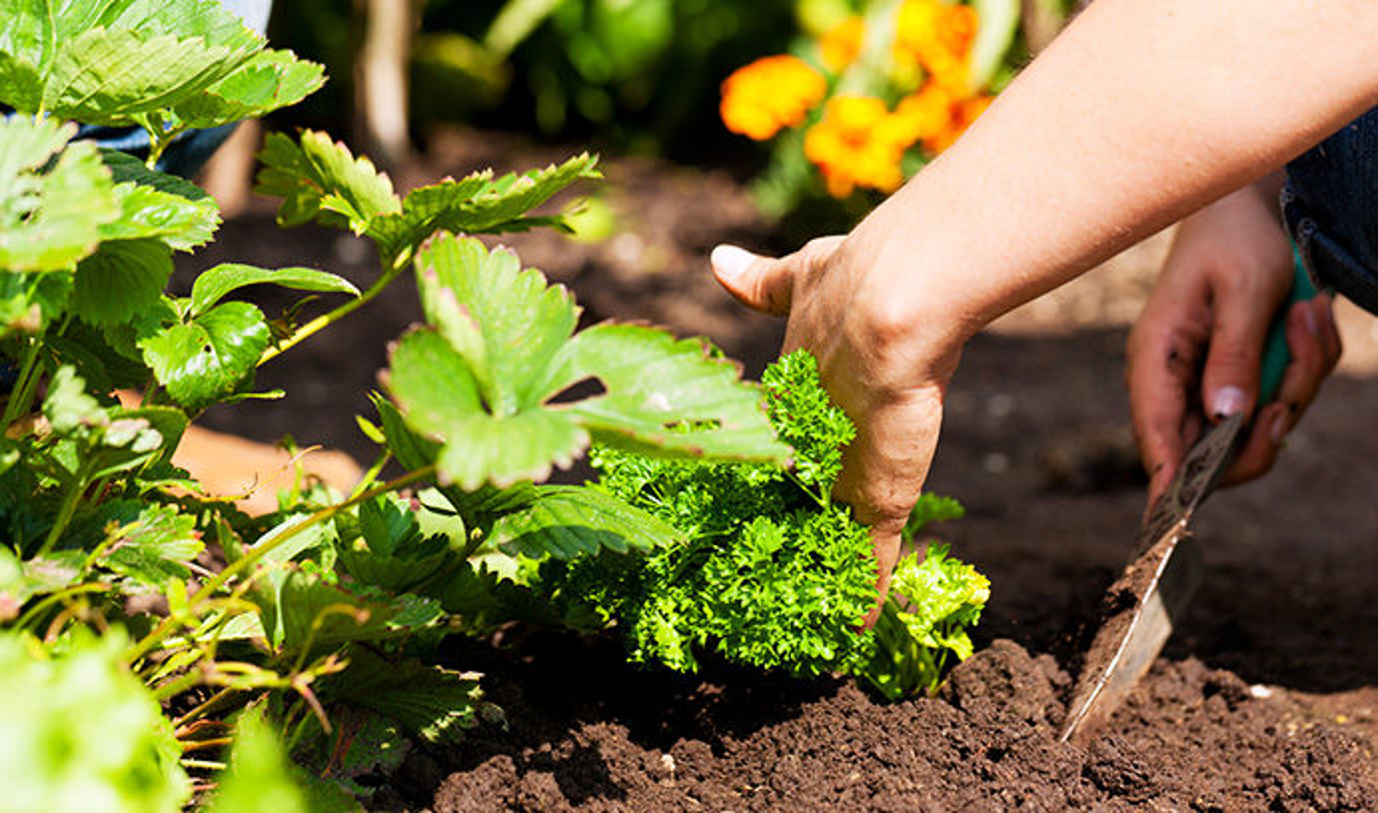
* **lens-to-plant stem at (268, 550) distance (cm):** 58.9
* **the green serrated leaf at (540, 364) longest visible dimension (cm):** 14.0
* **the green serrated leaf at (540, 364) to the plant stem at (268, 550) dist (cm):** 11.5
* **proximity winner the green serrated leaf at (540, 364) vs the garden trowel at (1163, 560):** green serrated leaf
